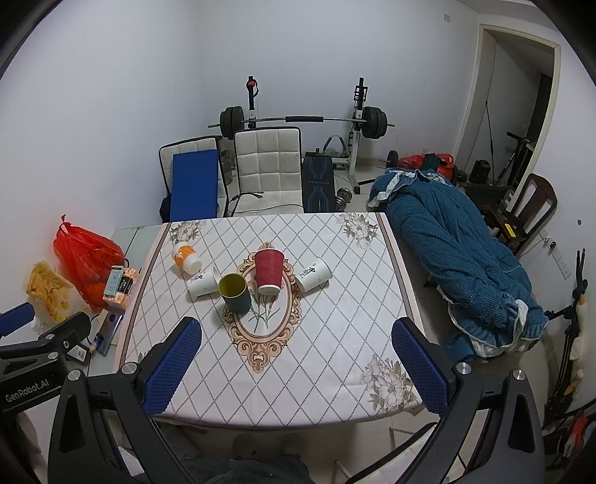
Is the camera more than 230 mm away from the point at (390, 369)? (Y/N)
Y
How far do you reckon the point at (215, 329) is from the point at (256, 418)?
263 mm
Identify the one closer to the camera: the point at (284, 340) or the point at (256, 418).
The point at (256, 418)
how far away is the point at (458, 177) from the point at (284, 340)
3051 mm
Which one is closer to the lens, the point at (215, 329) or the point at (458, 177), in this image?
The point at (215, 329)
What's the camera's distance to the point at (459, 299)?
1001 mm
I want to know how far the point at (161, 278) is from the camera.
683 mm
